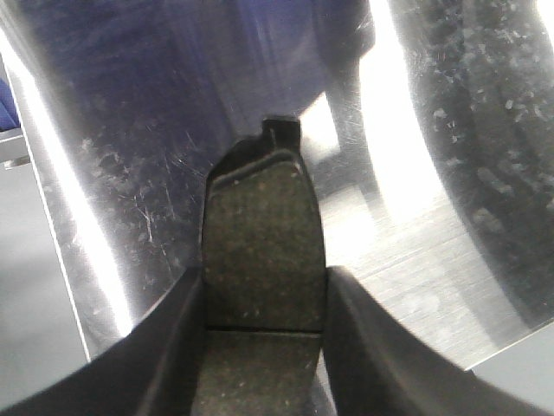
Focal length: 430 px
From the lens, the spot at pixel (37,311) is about 1028 millimeters away.
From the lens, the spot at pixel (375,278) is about 328 millimeters away.
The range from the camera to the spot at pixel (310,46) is 398 millimeters.
